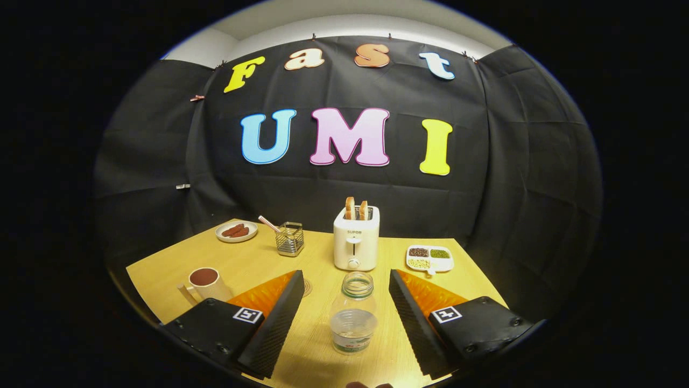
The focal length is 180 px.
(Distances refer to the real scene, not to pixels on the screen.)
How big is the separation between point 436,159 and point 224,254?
0.97 m

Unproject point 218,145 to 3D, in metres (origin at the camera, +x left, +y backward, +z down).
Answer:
(0.790, -0.801, -0.390)

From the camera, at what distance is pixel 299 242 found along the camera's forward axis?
21.99 inches

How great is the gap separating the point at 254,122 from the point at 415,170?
2.794 feet

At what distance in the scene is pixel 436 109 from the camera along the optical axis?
664 millimetres

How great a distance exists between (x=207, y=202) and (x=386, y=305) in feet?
3.91

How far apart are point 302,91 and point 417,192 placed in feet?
2.60

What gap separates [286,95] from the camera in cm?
70.9

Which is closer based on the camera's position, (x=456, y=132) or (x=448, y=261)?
(x=448, y=261)

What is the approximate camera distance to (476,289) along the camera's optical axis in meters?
0.31

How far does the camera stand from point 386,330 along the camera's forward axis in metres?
0.24

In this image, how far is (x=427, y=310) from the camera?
75mm

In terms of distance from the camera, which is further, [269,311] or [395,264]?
[395,264]

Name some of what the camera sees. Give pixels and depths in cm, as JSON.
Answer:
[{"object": "counter", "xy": [323, 253], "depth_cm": 55.7}, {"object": "bottle", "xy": [353, 312], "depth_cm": 16.7}]

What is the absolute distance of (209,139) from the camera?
2.628ft

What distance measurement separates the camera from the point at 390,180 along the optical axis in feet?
2.45

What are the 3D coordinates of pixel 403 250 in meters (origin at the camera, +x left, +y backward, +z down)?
(-0.192, -0.579, 0.197)
